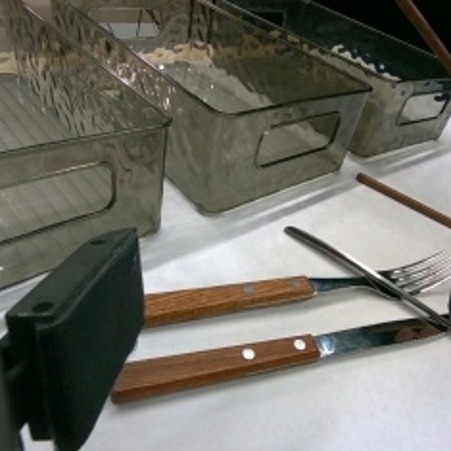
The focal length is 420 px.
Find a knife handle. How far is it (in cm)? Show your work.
Pixel: (156, 377)
Edges: (211, 349), (217, 383)
Apparent size = √((217 - 211)² + (383 - 349)²) = 35 px
Actual size ≈ 1.5 cm
Depth = focal length · actual size / apparent size = 420 · 1.5 / 35 = 18.0 cm
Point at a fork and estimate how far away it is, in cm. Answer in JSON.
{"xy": [179, 306], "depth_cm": 21.0}
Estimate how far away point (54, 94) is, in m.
0.33
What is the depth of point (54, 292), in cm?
6.3
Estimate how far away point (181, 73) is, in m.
0.48
